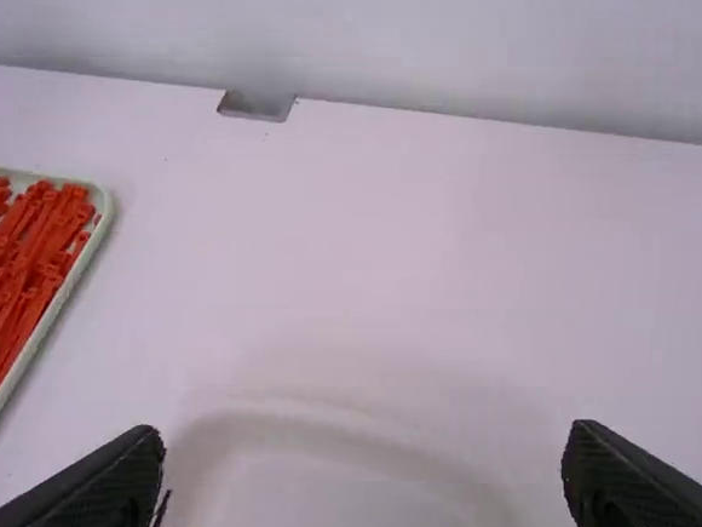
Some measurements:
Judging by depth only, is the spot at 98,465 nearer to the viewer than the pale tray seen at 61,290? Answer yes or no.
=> Yes.
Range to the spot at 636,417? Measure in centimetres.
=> About 25.8 centimetres.
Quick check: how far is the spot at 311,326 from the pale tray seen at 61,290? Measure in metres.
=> About 0.171 metres.
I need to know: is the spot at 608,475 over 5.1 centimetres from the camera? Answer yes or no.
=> Yes.
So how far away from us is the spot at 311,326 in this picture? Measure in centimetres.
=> About 30.5 centimetres.
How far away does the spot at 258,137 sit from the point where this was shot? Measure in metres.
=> About 0.397 metres.
